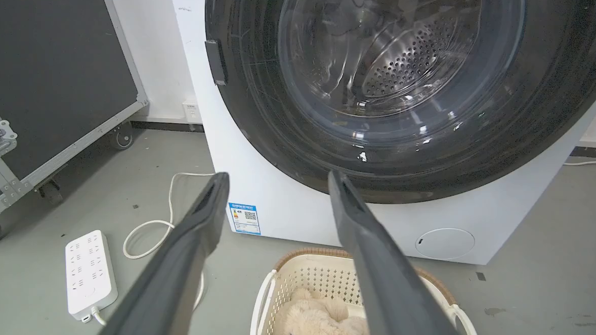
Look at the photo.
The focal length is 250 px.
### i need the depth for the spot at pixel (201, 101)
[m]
0.420 meters

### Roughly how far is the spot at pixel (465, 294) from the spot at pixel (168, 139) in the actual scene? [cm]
120.8 centimeters

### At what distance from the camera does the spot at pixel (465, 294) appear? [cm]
54.4 centimeters

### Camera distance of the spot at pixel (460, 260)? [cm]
56.9 centimeters

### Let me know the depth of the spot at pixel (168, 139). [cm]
113.0 centimeters

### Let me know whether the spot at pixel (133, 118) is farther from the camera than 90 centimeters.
Yes

